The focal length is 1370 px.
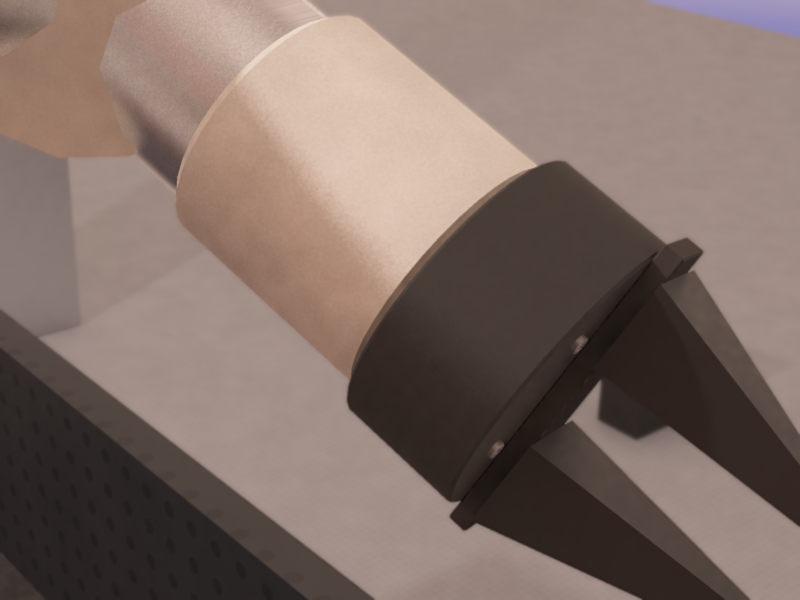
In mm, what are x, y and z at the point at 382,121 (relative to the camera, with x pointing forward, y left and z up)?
(331, 4, 43)

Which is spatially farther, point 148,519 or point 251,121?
point 148,519

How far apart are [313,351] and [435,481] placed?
204.2 centimetres

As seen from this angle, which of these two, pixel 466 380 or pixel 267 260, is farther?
pixel 267 260

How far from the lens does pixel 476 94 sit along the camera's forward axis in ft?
12.656

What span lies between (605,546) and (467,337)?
0.067m

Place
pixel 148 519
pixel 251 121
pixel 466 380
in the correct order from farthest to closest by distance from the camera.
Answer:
pixel 148 519, pixel 251 121, pixel 466 380

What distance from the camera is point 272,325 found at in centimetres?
245.9

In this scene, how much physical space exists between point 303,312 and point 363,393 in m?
0.026

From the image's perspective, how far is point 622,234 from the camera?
1.061ft

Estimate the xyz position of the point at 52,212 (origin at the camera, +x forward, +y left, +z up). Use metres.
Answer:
(2.325, 0.588, 0.148)

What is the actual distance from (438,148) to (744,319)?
2.288m

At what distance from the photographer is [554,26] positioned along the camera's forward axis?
15.222 ft

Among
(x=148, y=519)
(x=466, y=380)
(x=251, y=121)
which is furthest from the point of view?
(x=148, y=519)

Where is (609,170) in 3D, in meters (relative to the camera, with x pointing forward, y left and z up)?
(3.284, -0.501, 0.309)

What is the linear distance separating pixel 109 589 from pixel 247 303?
74.30 inches

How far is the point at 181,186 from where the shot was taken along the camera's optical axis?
1.143ft

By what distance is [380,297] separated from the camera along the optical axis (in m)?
0.323

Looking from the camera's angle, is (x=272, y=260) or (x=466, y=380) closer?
(x=466, y=380)

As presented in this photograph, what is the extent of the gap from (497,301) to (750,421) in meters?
0.065

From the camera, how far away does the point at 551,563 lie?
1.816 m

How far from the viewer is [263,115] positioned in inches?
13.13

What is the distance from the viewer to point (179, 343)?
93.86 inches
